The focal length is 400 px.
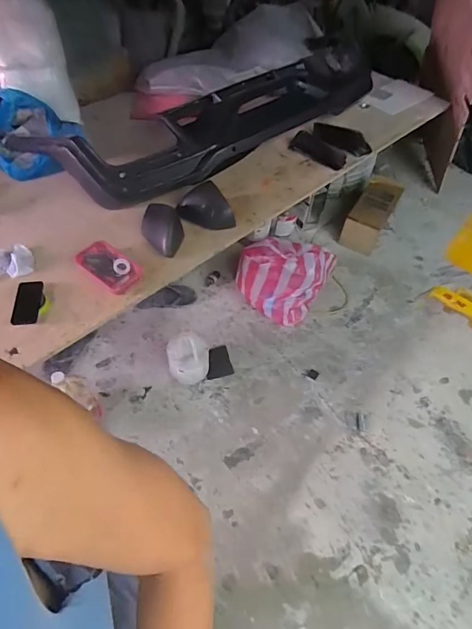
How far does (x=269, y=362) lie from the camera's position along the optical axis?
5.352 feet

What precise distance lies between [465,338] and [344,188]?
1.00 metres

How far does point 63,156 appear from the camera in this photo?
1.44 m

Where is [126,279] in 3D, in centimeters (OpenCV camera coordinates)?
(-34.4, -10.9, 126.7)

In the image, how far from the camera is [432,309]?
181.0 cm

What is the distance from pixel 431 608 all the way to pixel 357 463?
434mm

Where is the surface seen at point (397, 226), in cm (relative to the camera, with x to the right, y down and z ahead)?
(85.2, -46.3, 213.0)

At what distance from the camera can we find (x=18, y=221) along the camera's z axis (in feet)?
4.86

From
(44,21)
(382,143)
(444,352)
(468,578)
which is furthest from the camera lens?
(382,143)

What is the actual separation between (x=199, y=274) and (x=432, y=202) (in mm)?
1436

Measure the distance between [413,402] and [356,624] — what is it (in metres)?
0.76

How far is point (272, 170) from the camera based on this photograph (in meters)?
1.68

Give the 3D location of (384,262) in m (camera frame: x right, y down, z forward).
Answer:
(0.719, -0.254, 1.964)

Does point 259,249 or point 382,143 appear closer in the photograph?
point 259,249

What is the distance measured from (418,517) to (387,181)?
1488 mm

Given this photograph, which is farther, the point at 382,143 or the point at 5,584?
the point at 382,143

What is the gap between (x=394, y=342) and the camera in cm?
170.1

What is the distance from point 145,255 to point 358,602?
49.32 inches

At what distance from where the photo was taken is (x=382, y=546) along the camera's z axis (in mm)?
1266

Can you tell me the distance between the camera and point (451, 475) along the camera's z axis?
4.569 feet

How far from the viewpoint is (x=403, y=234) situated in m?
2.09

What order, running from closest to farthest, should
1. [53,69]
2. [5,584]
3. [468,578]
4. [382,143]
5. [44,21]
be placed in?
1. [5,584]
2. [468,578]
3. [44,21]
4. [53,69]
5. [382,143]

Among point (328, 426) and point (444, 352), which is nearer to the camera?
point (328, 426)
